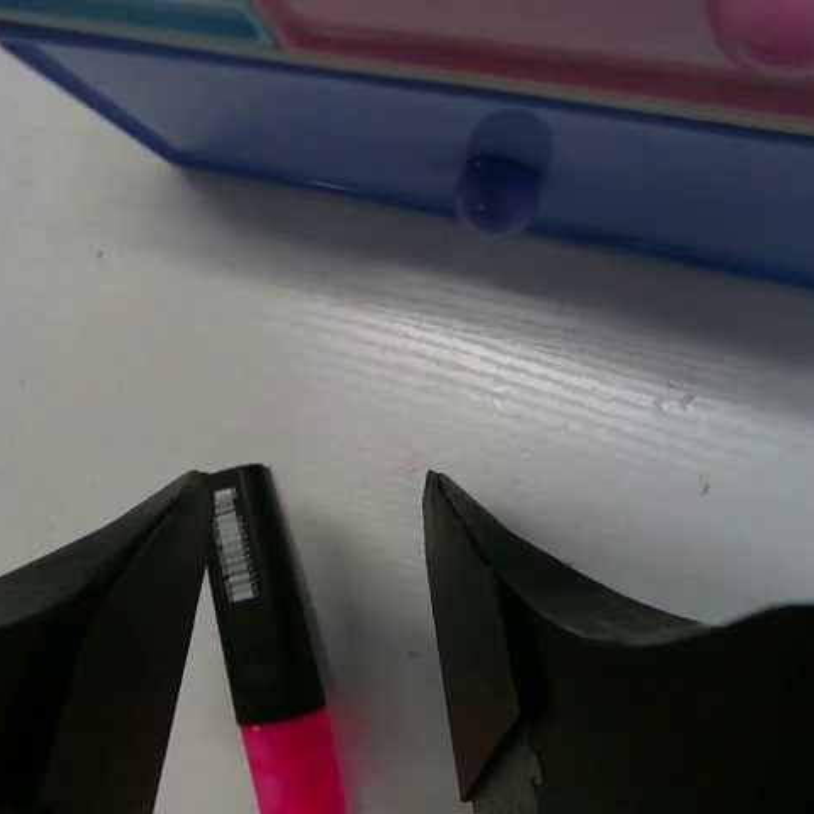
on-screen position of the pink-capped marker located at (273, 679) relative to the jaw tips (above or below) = below
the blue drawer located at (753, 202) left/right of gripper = right
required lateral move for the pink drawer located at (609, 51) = right
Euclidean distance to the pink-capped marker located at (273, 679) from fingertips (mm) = 69
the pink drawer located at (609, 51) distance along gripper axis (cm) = 2.1
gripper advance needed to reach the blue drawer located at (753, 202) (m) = 0.031
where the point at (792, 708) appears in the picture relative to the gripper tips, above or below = below
